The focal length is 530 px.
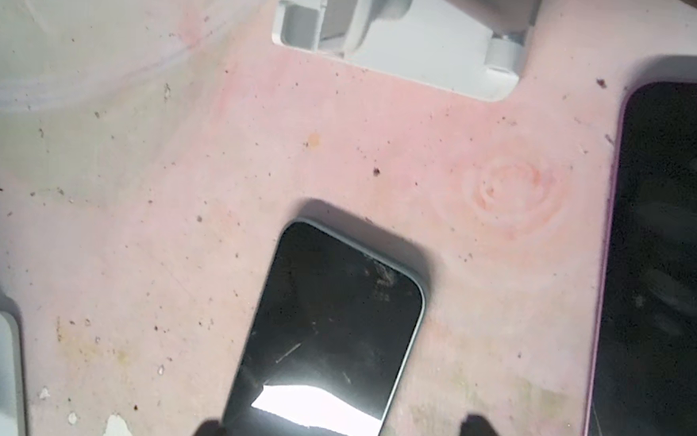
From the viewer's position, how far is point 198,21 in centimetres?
25.8

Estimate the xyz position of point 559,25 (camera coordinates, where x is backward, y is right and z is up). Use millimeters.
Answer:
(-204, 83, 71)

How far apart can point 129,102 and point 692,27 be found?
0.843 ft

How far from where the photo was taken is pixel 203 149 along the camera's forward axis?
0.266 m

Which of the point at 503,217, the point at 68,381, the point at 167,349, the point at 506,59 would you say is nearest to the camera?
the point at 506,59

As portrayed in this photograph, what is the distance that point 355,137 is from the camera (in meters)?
0.239

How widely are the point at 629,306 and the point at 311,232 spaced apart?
0.126 meters

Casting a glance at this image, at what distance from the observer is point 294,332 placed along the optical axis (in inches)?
9.93

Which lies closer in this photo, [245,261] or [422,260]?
[422,260]

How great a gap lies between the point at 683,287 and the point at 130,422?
27.0 centimetres

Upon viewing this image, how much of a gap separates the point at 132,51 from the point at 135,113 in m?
0.031

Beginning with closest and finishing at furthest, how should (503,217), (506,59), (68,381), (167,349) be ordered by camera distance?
(506,59) < (503,217) < (167,349) < (68,381)

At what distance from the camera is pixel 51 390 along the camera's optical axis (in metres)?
0.320

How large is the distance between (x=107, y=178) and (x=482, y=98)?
0.660 ft

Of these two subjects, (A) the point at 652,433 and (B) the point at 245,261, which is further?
(B) the point at 245,261

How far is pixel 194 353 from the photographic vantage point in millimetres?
284

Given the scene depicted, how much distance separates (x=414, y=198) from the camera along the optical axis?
0.234 m

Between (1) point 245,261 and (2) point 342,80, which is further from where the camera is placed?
(1) point 245,261

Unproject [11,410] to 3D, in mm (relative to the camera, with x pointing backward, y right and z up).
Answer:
(-322, -195, -102)

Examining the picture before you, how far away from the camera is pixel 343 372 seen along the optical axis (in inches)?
9.69

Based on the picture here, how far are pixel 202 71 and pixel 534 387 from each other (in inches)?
7.88

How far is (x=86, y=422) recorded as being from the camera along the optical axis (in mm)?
314

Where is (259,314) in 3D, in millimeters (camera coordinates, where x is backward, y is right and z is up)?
(-258, -42, -41)
